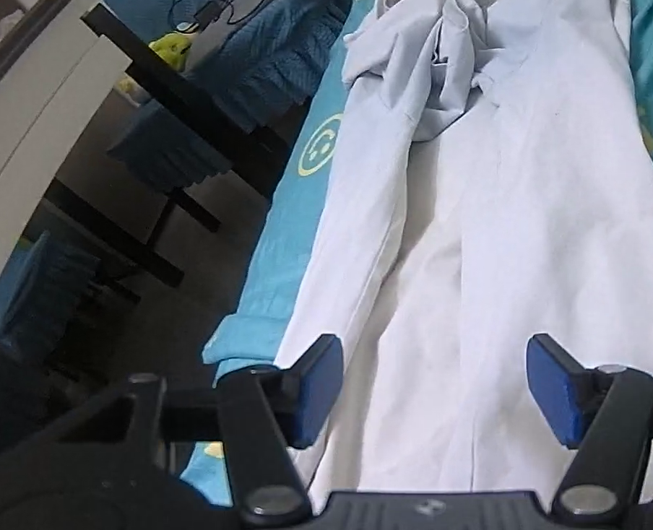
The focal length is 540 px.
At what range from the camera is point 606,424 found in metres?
0.07

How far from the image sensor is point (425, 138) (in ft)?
1.28

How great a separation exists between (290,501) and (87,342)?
2.03m

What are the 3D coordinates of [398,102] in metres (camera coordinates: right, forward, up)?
(0.054, 0.406, 0.127)

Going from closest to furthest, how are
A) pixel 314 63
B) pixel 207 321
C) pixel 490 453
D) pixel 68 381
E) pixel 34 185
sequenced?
pixel 490 453 < pixel 34 185 < pixel 314 63 < pixel 207 321 < pixel 68 381

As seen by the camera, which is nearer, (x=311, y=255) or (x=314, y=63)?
(x=311, y=255)

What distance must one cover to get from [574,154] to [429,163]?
0.13m

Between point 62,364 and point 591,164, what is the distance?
191.2 centimetres

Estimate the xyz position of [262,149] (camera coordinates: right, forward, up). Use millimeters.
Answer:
(-130, 1046, 226)

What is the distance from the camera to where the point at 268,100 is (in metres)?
1.22

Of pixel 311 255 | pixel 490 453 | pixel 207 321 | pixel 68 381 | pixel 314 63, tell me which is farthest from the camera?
pixel 68 381

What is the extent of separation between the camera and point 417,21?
0.42 metres

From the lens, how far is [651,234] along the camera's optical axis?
212 millimetres

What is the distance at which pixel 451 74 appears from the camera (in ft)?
1.22

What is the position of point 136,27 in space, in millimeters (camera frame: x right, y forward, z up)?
(-598, 1428, 682)

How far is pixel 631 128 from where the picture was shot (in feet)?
0.76

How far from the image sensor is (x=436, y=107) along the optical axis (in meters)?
0.39

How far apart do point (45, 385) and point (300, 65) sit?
4.303 feet

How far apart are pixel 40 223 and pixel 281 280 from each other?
1.58 meters

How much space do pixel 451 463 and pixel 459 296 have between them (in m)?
0.10

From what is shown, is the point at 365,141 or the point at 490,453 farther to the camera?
the point at 365,141

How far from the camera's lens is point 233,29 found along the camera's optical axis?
107.1 cm

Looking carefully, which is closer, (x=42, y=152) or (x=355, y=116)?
(x=355, y=116)
